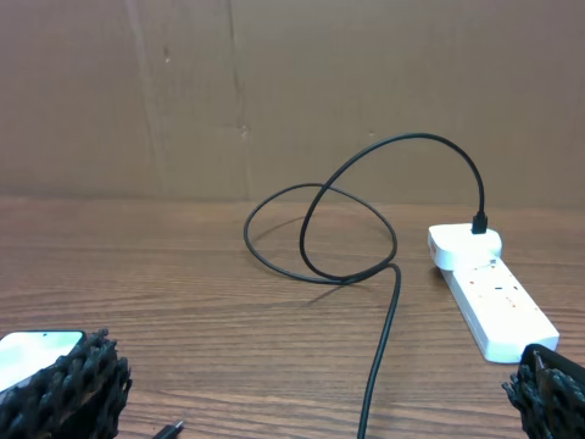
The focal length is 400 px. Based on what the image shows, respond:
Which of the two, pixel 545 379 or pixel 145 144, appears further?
pixel 145 144

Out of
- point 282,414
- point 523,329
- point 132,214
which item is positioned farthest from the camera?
point 132,214

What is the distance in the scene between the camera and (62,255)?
0.527 m

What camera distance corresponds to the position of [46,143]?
0.675 m

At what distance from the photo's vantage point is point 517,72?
0.509m

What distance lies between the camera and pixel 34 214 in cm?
64.9

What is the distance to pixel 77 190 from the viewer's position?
2.319ft

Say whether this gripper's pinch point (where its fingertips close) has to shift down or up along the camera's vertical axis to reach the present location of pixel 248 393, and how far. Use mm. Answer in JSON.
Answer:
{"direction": "down", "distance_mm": 101}

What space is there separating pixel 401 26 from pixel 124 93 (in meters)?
0.414

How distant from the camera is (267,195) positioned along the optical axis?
65.4 cm

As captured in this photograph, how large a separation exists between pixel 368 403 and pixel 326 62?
0.439m

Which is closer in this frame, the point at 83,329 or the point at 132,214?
the point at 83,329

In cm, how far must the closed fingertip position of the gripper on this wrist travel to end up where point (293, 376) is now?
24.6

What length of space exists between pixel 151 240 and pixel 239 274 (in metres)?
0.158

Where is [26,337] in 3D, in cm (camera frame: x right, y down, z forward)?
(-23.8, 10.6, 37.5)

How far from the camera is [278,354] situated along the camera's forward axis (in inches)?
13.62

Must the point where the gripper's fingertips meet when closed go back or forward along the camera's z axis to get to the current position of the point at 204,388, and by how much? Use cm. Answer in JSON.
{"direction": "forward", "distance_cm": 22.4}

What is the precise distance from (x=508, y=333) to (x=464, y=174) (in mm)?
328

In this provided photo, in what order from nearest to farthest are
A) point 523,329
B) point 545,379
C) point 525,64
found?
point 545,379 < point 523,329 < point 525,64

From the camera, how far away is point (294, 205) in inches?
24.74

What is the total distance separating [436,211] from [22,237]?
0.594m

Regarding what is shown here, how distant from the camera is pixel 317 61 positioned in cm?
54.9

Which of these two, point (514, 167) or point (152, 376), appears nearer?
point (152, 376)

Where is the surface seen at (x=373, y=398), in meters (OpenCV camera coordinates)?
(0.063, 0.137, 0.299)

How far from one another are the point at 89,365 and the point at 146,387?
273 mm

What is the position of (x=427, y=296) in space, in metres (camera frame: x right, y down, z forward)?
(0.141, 0.081, 0.403)

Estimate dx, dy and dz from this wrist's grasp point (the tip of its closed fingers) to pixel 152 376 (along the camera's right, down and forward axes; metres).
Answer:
(-0.122, 0.094, 0.240)
